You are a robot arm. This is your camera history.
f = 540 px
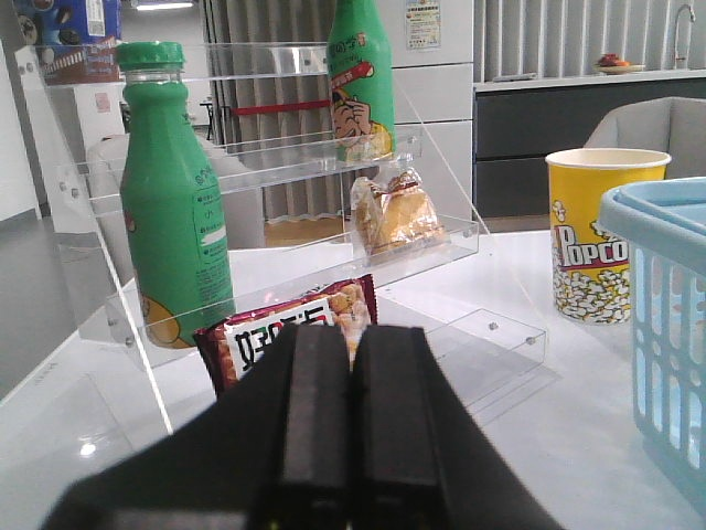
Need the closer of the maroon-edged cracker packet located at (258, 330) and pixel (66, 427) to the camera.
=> The maroon-edged cracker packet located at (258, 330).
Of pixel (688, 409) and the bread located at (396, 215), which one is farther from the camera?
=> The bread located at (396, 215).
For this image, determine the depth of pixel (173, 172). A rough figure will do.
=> 0.35 meters.
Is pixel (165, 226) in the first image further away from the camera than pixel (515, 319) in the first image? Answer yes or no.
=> No.
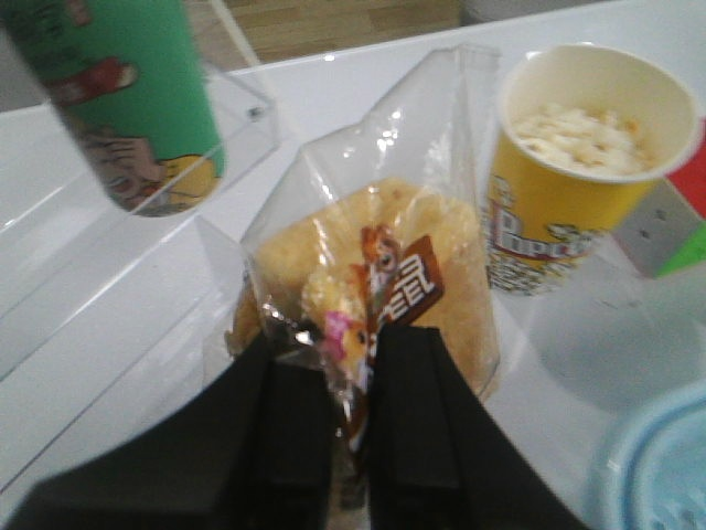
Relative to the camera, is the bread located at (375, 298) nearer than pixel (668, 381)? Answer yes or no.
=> Yes.
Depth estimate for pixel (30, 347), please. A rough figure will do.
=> 0.45 meters.
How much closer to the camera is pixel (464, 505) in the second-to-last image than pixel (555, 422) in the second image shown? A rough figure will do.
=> 0.34 meters.
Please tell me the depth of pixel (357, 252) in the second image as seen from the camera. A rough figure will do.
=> 0.12 meters.
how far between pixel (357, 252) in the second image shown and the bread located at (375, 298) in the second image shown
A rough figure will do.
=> 0.01 meters.
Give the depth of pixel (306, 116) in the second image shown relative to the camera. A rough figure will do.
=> 0.59 meters.
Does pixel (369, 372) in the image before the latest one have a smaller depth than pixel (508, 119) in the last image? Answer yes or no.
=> Yes.
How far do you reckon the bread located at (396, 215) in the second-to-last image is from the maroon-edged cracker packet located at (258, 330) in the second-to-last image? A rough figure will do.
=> 0.19 meters.
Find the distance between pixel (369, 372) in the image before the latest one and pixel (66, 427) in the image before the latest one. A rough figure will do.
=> 0.47 meters.
